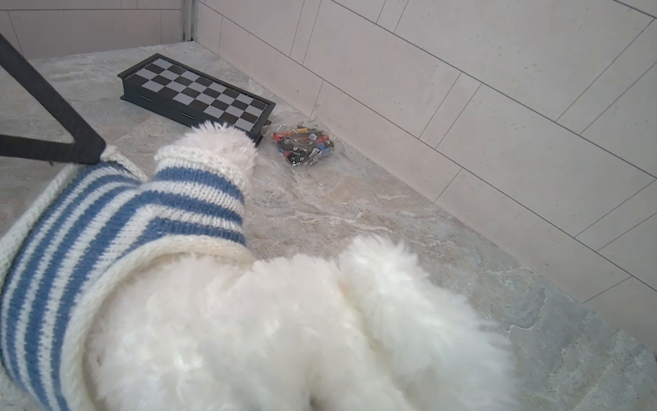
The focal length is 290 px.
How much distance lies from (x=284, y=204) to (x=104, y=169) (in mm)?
319

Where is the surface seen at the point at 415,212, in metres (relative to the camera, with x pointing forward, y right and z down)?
(0.589, 0.157, 0.018)

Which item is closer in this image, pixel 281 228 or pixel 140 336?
pixel 140 336

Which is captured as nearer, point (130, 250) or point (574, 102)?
point (130, 250)

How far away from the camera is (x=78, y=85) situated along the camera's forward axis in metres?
0.474

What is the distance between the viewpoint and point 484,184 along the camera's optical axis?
61.8 cm

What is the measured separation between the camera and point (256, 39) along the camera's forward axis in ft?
2.376

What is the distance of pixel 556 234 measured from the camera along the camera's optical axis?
591 mm

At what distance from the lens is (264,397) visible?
2.81 inches

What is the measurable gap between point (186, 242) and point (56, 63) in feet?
2.069

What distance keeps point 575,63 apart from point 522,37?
78 mm

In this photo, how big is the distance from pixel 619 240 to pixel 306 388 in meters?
0.670

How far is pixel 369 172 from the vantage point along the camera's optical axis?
63.0 cm

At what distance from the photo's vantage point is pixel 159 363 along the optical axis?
8.9 centimetres

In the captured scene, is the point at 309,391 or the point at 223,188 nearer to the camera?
the point at 309,391

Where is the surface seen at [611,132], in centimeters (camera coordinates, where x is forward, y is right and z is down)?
(51.9, 40.1, -9.3)

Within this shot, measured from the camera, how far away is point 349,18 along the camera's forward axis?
0.621 m

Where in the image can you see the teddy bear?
[240,326]
